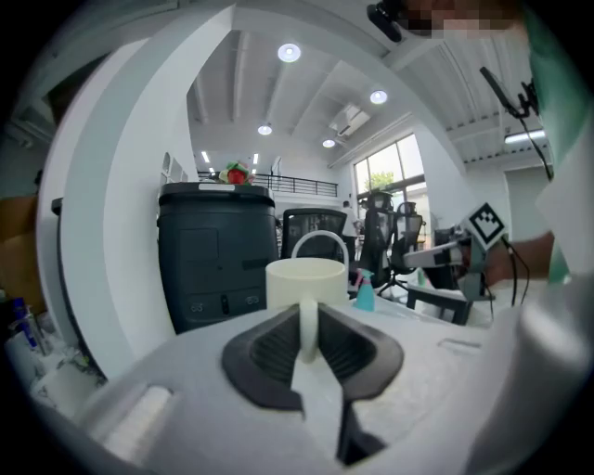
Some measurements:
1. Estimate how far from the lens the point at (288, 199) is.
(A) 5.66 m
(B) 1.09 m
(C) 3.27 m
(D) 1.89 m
A
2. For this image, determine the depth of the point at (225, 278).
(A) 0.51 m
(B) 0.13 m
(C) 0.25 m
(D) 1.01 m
A
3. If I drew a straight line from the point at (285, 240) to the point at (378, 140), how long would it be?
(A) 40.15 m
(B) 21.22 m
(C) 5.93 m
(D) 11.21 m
C
